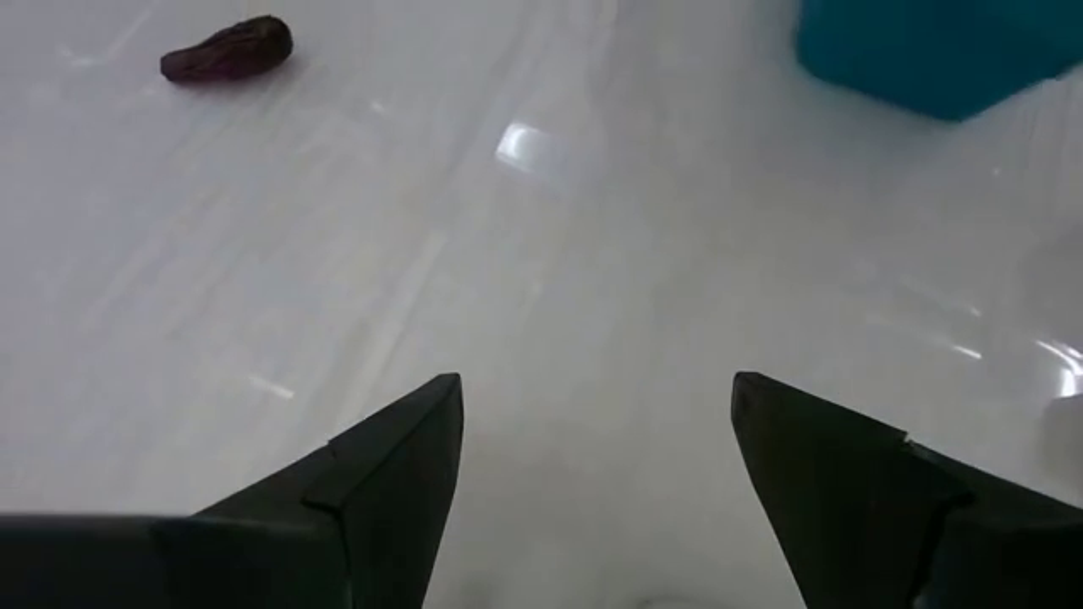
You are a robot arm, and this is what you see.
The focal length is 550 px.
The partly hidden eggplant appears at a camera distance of 24cm.
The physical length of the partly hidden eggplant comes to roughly 6cm.
